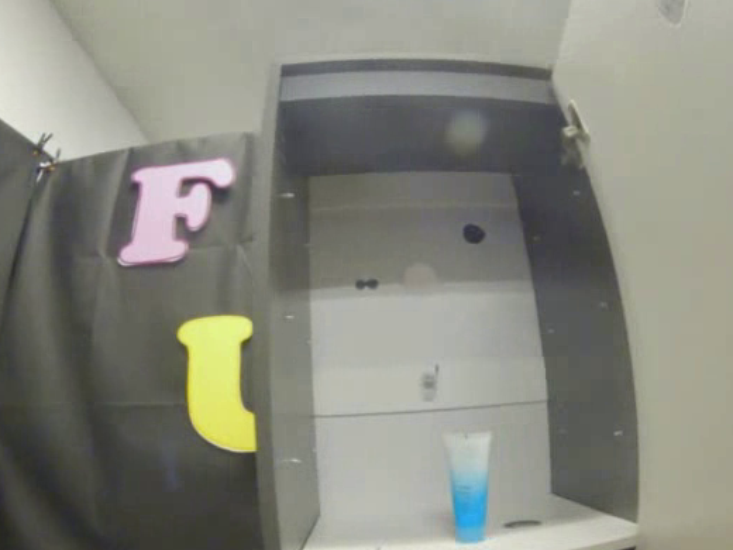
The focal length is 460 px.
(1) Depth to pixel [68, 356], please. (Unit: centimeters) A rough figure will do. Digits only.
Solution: 91
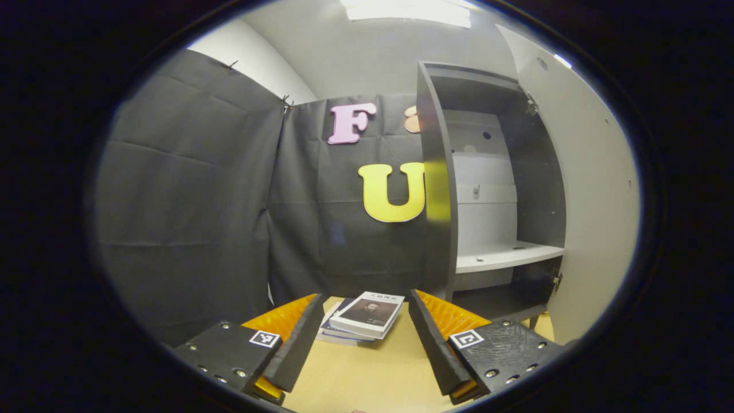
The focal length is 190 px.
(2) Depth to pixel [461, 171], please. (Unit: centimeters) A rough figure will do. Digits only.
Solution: 63
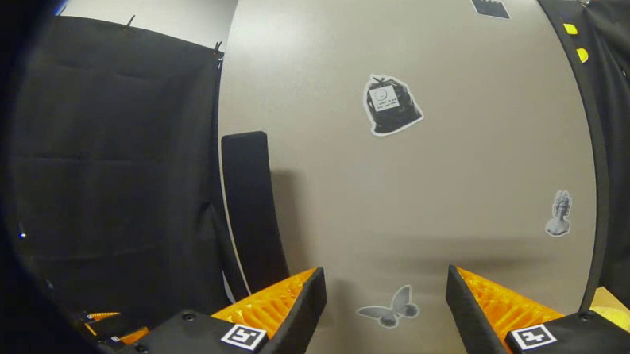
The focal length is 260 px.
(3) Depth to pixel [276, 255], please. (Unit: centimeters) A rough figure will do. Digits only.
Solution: 18
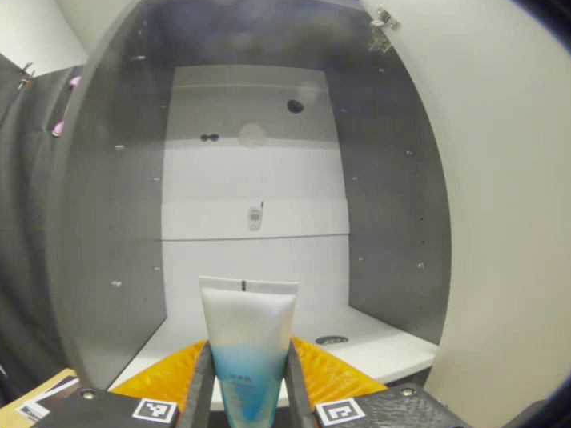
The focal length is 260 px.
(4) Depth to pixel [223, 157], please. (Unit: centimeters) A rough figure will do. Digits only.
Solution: 50
